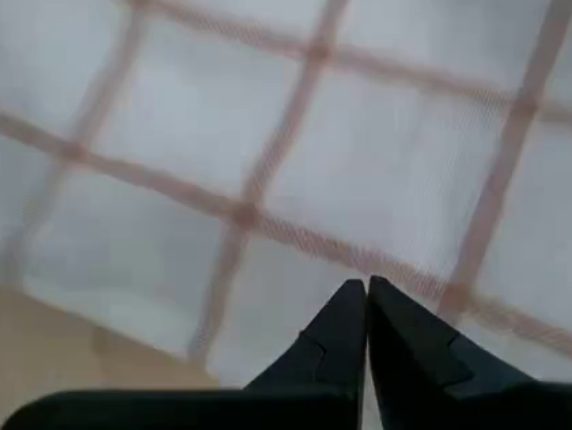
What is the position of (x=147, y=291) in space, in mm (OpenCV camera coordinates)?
(-50, 28, 165)

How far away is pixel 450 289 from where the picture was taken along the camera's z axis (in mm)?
136

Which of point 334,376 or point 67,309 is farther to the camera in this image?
point 67,309

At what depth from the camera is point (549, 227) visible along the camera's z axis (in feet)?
0.423

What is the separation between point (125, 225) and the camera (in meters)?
0.169

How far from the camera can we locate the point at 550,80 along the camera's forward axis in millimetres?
132

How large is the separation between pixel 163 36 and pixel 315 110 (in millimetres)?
67

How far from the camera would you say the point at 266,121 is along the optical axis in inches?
6.19

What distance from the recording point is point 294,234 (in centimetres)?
15.1

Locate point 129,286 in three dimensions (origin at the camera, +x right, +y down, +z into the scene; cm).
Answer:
(-5.7, 2.6, 16.7)

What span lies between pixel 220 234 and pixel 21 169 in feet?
0.294

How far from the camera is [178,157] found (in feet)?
0.543

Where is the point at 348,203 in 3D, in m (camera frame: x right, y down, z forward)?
(0.021, -0.004, 0.147)

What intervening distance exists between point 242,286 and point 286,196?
0.035m

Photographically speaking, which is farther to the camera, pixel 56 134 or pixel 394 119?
pixel 56 134

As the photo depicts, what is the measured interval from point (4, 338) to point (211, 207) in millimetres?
99

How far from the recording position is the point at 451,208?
137mm

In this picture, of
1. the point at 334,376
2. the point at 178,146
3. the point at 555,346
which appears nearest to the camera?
the point at 334,376

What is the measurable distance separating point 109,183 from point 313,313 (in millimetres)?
92

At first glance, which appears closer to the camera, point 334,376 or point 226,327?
point 334,376

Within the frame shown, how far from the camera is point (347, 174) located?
148 millimetres

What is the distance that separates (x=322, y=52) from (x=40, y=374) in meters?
0.160

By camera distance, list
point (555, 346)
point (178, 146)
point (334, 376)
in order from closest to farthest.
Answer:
point (334, 376) < point (555, 346) < point (178, 146)
